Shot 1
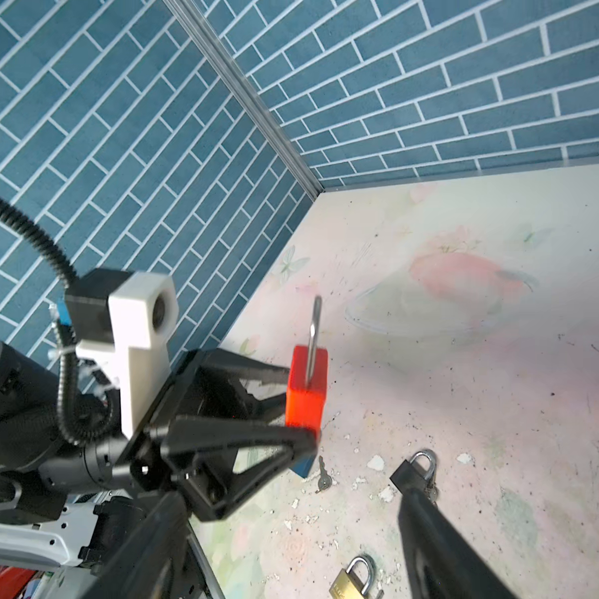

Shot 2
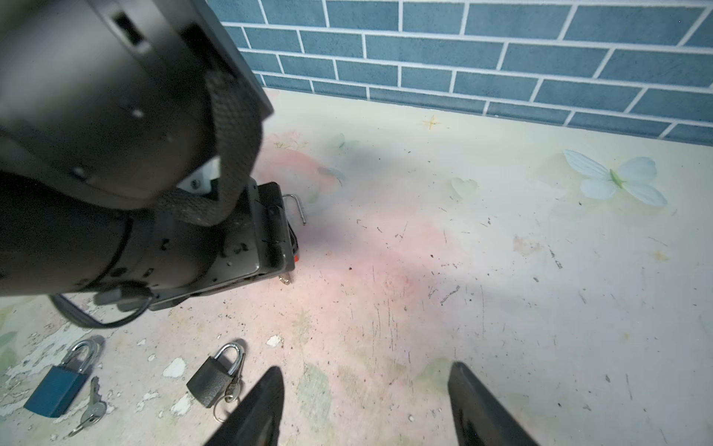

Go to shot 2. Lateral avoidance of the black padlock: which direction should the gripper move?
right
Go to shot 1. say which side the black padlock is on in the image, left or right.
right
